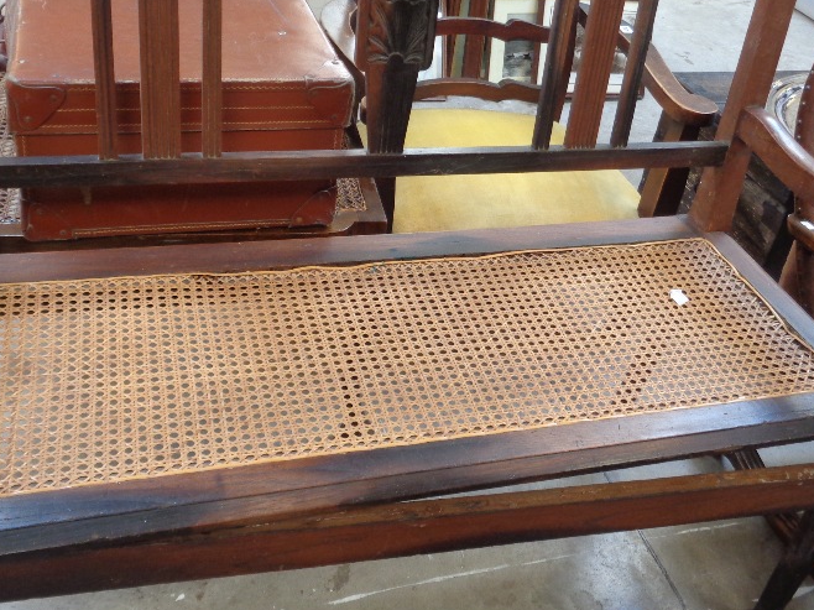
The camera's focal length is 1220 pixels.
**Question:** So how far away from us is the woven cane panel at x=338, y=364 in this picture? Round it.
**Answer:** 1.3 metres.

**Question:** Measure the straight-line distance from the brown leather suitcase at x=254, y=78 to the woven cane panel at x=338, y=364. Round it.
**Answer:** 0.4 metres.

